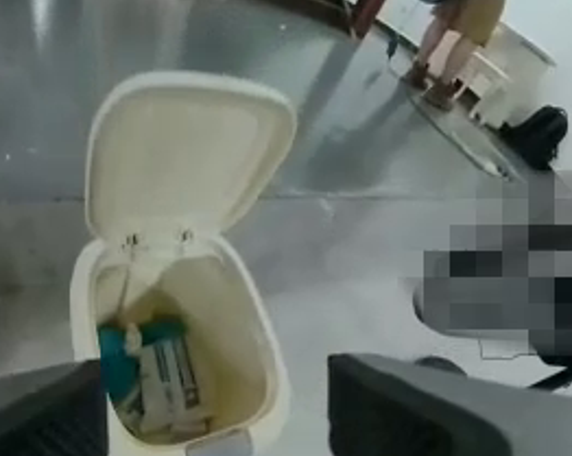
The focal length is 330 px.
Prompt: distance the cream trash bin at (254, 374) and the spot at (332, 186)
Response: 57 cm

Prompt: Looking at this photo, what's the depth of the cream trash bin at (254, 374)?
Response: 39 cm

Prompt: Determine whether the spot at (341, 136) or the spot at (263, 208) is closer to the camera.
Response: The spot at (263, 208)

Prompt: Determine the additional camera distance of the spot at (232, 256) over the spot at (228, 110).
Response: 16 cm

Prompt: Report the depth value at the spot at (70, 38).
Response: 79 cm

